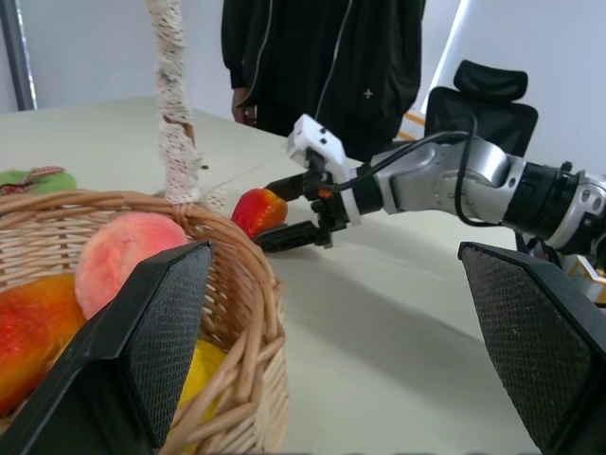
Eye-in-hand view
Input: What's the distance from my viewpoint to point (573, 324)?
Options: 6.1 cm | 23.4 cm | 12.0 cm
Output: 6.1 cm
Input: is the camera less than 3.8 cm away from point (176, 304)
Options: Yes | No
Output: No
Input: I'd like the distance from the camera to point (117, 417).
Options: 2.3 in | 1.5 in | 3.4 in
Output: 2.3 in
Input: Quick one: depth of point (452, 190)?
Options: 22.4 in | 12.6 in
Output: 12.6 in
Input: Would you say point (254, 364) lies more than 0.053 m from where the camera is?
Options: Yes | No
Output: Yes
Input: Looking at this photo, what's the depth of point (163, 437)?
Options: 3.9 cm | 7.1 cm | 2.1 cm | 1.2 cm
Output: 7.1 cm
